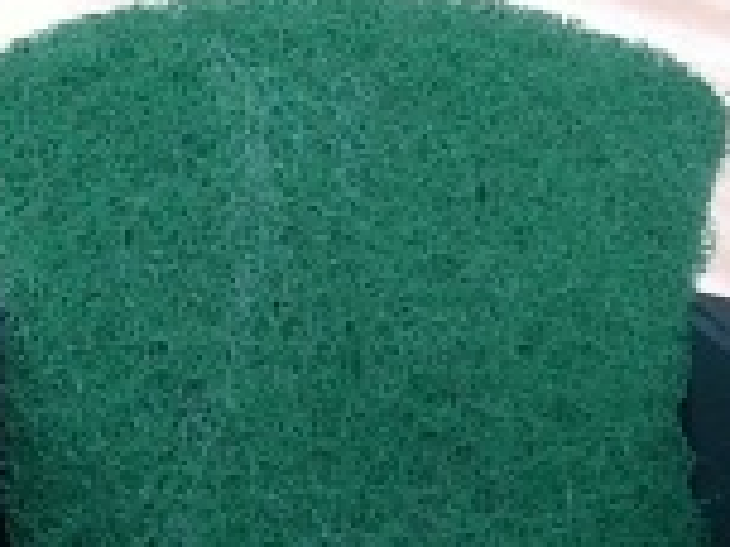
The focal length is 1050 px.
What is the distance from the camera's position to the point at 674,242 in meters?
0.096

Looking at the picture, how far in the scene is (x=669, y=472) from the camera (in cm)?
9.1

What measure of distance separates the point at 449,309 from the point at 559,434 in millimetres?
14

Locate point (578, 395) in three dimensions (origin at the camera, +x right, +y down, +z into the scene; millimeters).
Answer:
(17, 10, 88)

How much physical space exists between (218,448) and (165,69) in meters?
0.034

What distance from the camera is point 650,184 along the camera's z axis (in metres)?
0.096

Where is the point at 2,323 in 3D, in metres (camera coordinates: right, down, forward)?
(-0.032, 0.004, 0.089)

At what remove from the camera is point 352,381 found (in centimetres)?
8.6

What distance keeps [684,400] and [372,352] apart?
0.096ft

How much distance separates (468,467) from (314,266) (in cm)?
2.1

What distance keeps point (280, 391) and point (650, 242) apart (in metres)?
0.035

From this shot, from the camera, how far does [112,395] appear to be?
3.34 inches

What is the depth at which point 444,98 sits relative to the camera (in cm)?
9.4

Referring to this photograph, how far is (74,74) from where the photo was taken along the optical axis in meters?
0.093

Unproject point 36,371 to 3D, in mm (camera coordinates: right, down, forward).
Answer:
(-28, 8, 87)

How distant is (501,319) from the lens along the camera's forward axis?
89 mm

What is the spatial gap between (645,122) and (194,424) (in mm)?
49

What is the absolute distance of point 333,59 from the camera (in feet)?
0.309
